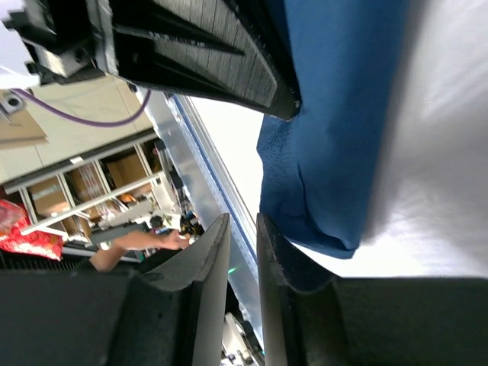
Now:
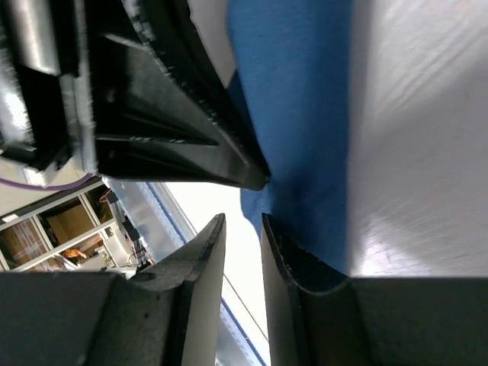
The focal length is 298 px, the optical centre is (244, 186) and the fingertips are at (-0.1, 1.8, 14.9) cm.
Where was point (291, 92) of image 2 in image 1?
out of view
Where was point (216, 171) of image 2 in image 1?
[241, 90]
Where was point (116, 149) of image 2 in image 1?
[139, 52]
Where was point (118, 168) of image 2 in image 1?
[140, 74]
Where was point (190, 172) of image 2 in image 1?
[213, 88]
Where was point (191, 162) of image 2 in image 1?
[215, 75]
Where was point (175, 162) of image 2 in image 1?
[199, 76]
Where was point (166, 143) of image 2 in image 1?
[187, 47]
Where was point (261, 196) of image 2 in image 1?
[288, 127]
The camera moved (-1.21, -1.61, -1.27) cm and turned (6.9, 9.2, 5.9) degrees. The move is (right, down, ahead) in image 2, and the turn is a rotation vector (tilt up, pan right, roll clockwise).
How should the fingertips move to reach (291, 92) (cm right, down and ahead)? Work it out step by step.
In image 1: out of view, so can't triangulate
Depth ≈ 11.4 cm
Right of the camera = (x - centre x) * depth / focal length = (291 - 244) * 11.4 / 298 = 1.8 cm
Down from the camera = (y - centre y) * depth / focal length = (92 - 186) * 11.4 / 298 = -3.6 cm
From the fingertips = (right, down, depth) - fingertips = (1.8, -3.6, 11.4) - (-0.1, 1.8, 14.9) = (1.9, -5.4, -3.5) cm
Between the fingers? no
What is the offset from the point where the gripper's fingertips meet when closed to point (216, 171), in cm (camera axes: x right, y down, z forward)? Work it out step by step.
In image 1: (241, 90)
Lens distortion: small
With the camera's turn undone = (241, 90) rotated by (-6.9, -9.2, -5.9) degrees = (186, 130)
Shift in y = 130 - 171 = -41 px
Pixels from centre = 130 - 186 = -56 px
Depth = (focal length * move down - pixels from centre * move ahead) / shift = (298 * (-1.61) - (-56) * (-1.27)) / (-41) = (-479.78 - 71.12) / (-41) = -550.9 / (-41) = 13.4 cm
Right of the camera = (x - centre x) * depth / focal length = (216 - 244) * 13.4 / 298 = -1.3 cm
Down from the camera = (y - centre y) * depth / focal length = (171 - 186) * 13.4 / 298 = -0.7 cm
From the fingertips = (right, down, depth) - fingertips = (-1.3, -0.7, 13.4) - (-0.1, 1.8, 14.9) = (-1.2, -2.5, -1.5) cm
Between the fingers? no
